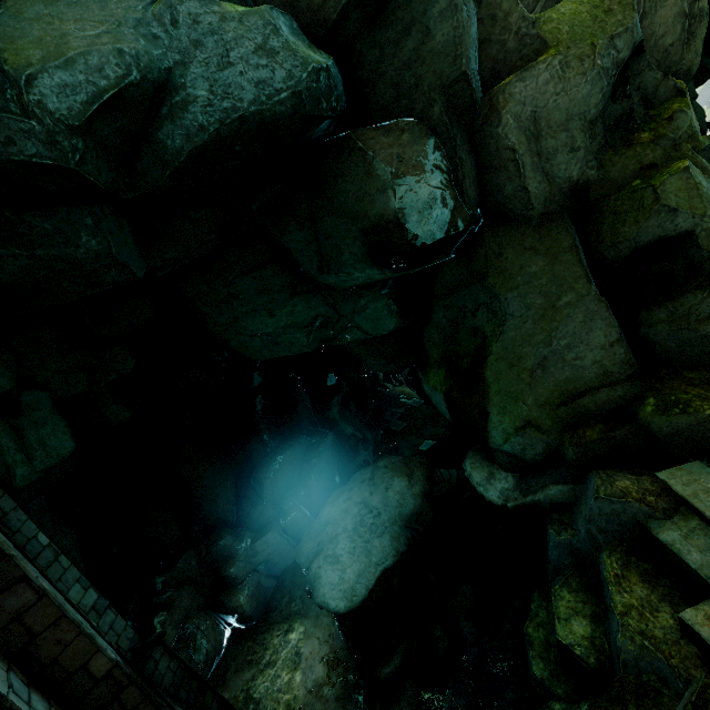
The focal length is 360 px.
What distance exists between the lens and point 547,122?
760cm

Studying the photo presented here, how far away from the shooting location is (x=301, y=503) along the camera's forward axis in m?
20.7

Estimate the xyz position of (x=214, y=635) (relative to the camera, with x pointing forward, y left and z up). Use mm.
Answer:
(15922, 6294, -12563)

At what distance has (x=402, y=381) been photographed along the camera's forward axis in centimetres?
3316

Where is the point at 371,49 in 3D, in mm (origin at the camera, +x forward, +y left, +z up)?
(6906, -313, 5946)

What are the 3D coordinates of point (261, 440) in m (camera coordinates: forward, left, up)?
(20.64, 5.45, -5.00)

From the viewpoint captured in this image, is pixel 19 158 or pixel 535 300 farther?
pixel 535 300

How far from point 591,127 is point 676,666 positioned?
9.87 metres

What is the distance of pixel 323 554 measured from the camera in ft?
38.1

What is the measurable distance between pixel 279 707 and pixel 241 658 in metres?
3.29

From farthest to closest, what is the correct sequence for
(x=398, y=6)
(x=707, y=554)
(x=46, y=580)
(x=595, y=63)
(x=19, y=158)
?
(x=595, y=63), (x=398, y=6), (x=707, y=554), (x=19, y=158), (x=46, y=580)

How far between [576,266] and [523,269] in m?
1.06

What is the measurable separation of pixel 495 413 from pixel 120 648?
9988 millimetres

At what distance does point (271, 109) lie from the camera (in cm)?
621

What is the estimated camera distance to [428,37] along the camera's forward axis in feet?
22.0

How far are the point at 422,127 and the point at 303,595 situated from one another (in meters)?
19.6

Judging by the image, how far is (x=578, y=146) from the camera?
787cm

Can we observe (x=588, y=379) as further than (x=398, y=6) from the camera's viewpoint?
Yes

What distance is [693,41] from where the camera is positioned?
988 cm

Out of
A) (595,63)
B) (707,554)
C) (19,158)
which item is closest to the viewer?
(19,158)

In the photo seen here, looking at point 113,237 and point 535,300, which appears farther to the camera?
point 535,300

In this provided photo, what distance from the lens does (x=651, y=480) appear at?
6.76 meters

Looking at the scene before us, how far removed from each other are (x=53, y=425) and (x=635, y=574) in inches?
482
